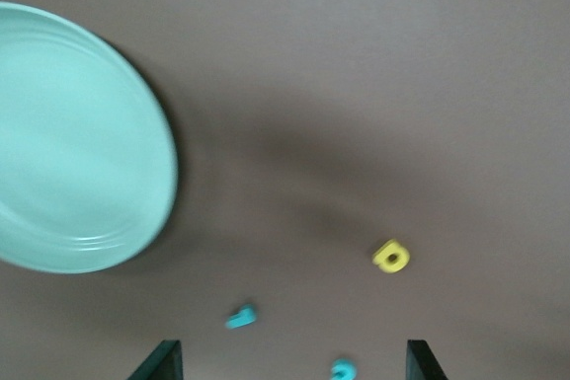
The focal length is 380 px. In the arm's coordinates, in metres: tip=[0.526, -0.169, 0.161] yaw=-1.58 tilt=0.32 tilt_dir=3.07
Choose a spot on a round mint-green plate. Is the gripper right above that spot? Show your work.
Round mint-green plate: at (68, 150)
Spot straight below the gripper: (309, 199)
Error right in the picture ≈ -0.188 m
Error up in the picture ≈ 0.046 m
Picture right, in the arm's axes = (cos(yaw), sin(yaw)) = (cos(-1.58), sin(-1.58)) = (-0.009, -1.000)
Picture up, in the arm's axes = (-sin(yaw), cos(yaw)) = (1.000, -0.009)
Move = error right × picture right + error up × picture up = -0.188 × (-0.009, -1.000) + 0.046 × (1.000, -0.009) = (0.048, 0.188) m
Goal = tip + move = (0.526, -0.169) + (0.048, 0.188) = (0.574, 0.019) m
Distance to move = √(0.048² + 0.188²) = 0.194 m
Lined up (within 0.02 m)? 0.194 ≥ 0.02, so no
